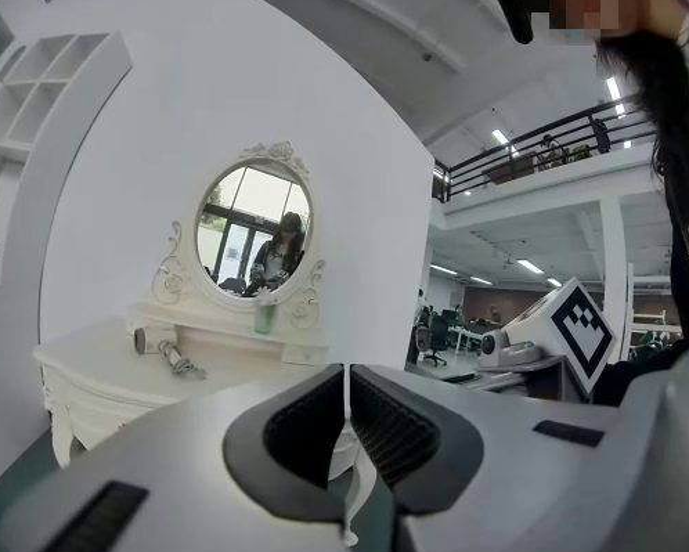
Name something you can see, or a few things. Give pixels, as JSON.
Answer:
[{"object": "oval mirror", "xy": [255, 231]}, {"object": "hair dryer", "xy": [165, 353]}]

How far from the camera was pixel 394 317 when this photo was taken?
101.2 cm

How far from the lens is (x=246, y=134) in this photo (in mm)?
688

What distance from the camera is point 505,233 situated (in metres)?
2.74

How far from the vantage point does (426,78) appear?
2.70 metres

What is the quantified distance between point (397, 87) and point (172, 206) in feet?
14.69

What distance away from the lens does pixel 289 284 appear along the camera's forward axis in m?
0.79

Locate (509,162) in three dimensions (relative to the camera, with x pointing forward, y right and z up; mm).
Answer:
(2120, 2251, 1521)

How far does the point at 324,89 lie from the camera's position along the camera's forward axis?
0.80 metres

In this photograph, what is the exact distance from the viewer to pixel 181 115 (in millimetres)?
583

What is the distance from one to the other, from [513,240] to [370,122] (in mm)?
3507

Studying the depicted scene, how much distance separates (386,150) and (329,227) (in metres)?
0.55

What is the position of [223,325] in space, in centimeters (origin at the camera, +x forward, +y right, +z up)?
(68.9, -43.2, -18.2)

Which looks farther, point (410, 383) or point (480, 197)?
point (480, 197)

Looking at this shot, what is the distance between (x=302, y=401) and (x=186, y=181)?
2.889 feet

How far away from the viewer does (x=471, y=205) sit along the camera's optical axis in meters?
2.66

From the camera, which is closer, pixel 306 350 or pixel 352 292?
pixel 306 350

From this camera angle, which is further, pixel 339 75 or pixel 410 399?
pixel 339 75
